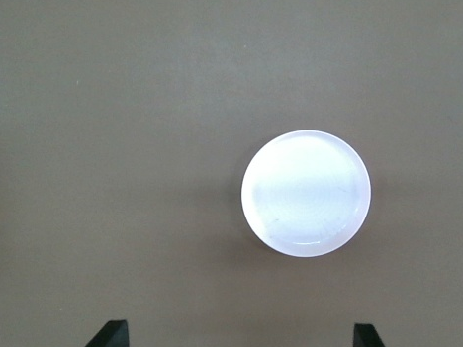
[INFO] the white plate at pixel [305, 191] vertical offset from gripper line, end-effector frame (inches; use signs: + is down): -0.6
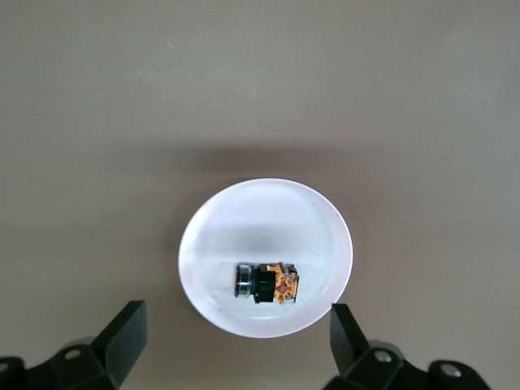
[INFO] the white plate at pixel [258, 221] vertical offset from gripper line, end-effector frame (inches; positive means down): -0.5
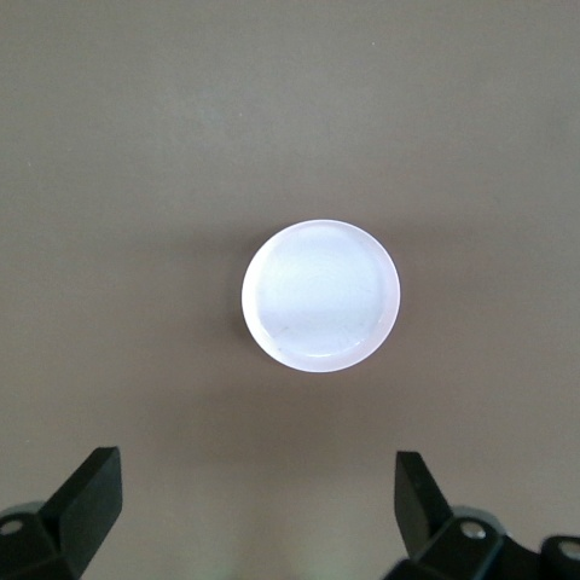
[INFO] the white plate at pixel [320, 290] vertical offset from gripper line, end-effector frame (inches; positive means down): -0.6
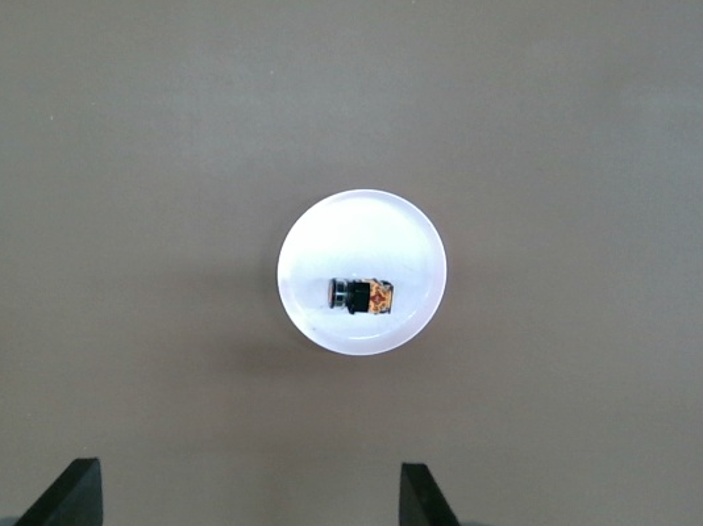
[INFO] the white plate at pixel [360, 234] vertical offset from gripper line, end-effector frame (inches; use signs: + is down): -2.9
